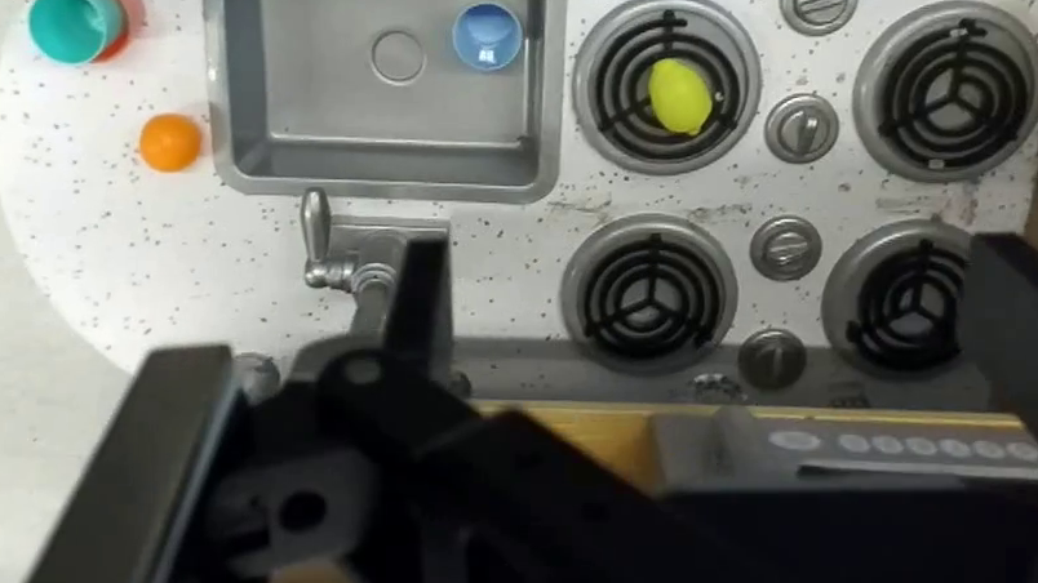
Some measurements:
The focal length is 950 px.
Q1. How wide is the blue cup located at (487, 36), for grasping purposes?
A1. Just about 49 mm.

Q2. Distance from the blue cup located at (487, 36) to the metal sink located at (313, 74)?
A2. Around 158 mm, point to point.

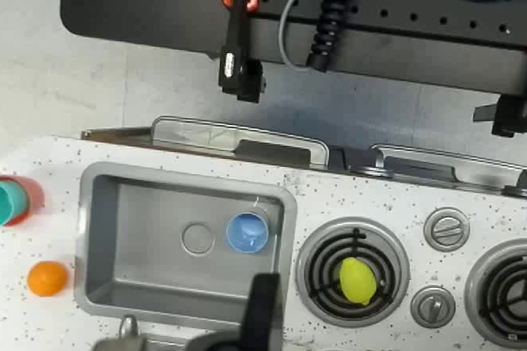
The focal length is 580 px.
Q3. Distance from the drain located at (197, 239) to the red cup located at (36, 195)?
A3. Around 190 mm, point to point.

